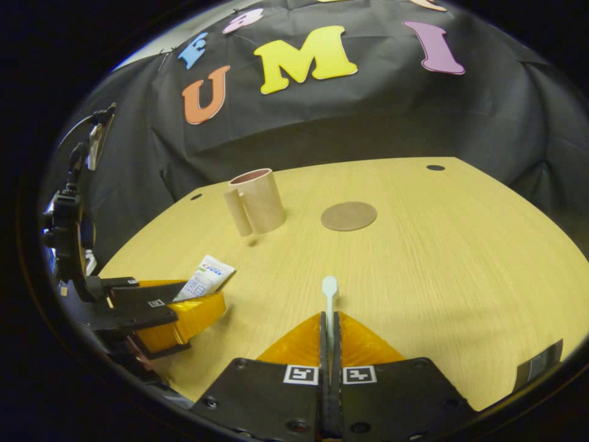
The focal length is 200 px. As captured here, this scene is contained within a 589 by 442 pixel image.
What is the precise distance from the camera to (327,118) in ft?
1.87

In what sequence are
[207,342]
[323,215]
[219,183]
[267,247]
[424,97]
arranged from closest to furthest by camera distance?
1. [207,342]
2. [267,247]
3. [323,215]
4. [424,97]
5. [219,183]

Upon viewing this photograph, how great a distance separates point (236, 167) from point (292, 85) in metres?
0.45

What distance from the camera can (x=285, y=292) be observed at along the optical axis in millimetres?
194

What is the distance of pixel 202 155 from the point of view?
2.711ft

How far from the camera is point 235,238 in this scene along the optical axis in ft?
1.08

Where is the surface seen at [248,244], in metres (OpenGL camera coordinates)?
(-0.074, -0.041, -0.302)

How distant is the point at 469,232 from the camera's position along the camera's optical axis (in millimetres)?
181

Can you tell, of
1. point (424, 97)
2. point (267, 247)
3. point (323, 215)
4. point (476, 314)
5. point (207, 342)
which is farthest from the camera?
point (424, 97)

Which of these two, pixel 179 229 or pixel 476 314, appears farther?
pixel 179 229

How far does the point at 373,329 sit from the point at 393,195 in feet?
0.93

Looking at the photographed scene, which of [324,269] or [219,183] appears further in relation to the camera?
[219,183]

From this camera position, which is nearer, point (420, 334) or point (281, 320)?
point (420, 334)

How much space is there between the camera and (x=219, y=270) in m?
0.24

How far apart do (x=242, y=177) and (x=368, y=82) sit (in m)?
0.53

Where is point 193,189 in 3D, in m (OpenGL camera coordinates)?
(-0.566, 0.191, -0.968)

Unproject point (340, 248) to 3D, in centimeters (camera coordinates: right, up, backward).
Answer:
(5.6, -3.8, -23.6)

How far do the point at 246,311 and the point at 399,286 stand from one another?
0.16 meters

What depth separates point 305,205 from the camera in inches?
14.92

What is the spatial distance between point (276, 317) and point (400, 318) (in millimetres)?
113

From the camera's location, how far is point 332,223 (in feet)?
0.96

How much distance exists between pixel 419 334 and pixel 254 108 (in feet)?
2.74

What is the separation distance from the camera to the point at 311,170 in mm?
625
